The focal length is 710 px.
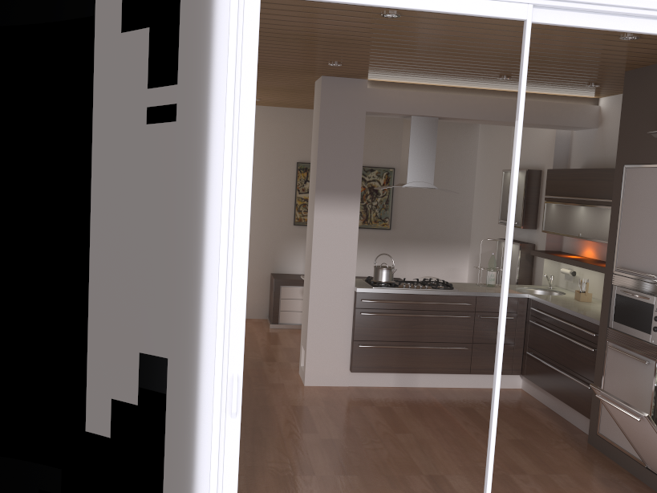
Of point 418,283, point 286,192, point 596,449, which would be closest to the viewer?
point 596,449

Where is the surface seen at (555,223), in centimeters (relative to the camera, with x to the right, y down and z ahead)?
(208, -21, 656)

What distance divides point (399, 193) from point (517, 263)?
2395mm

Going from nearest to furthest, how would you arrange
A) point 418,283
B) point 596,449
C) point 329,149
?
1. point 596,449
2. point 329,149
3. point 418,283

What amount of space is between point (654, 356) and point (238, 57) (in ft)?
11.2

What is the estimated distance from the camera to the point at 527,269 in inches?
288

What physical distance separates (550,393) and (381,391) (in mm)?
1427

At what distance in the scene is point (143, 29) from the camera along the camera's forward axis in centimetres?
251

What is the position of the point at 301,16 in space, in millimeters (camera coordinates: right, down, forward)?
(-149, -1251, 3887)

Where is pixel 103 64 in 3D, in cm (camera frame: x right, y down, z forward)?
(-79, -64, 250)

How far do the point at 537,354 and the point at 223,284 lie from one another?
14.1ft

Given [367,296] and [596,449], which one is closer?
[596,449]

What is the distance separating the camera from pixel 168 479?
2688 mm

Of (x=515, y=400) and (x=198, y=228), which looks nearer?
(x=198, y=228)

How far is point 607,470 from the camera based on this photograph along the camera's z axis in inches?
189

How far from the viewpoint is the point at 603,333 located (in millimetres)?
5158

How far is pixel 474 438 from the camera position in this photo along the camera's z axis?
5230 millimetres

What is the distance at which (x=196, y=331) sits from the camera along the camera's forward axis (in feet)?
8.68

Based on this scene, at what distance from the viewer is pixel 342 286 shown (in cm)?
627

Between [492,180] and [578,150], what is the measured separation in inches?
82.1

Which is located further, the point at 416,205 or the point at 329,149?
the point at 416,205

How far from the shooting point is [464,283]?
22.7 ft

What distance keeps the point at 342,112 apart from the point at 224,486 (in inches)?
157
